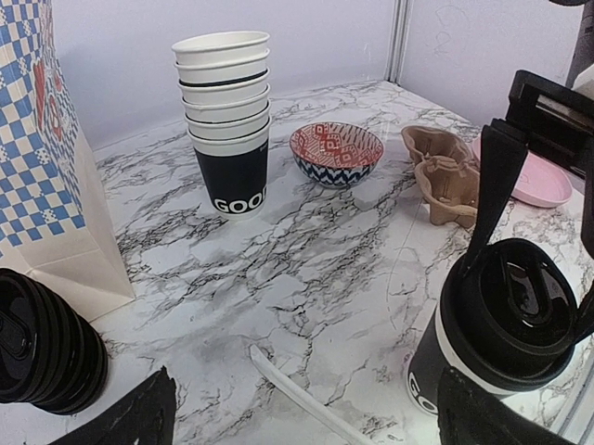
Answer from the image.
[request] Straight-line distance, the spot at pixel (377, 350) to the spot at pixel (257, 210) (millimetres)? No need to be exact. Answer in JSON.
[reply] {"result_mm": 204}
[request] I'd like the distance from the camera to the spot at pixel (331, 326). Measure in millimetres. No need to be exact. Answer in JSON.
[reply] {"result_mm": 262}
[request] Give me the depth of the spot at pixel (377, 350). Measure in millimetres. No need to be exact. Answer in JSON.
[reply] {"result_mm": 245}
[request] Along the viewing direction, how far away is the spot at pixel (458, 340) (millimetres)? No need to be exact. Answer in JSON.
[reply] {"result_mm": 131}
